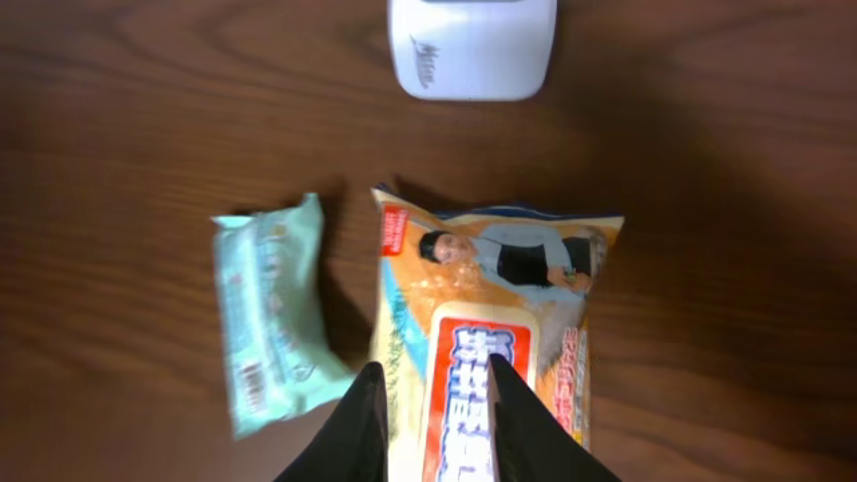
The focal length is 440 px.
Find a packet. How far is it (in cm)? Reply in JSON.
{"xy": [287, 375], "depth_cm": 21.0}
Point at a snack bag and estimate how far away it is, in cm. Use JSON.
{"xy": [489, 269], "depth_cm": 18.4}
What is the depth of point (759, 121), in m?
0.259
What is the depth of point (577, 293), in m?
0.180
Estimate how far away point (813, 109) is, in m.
0.258
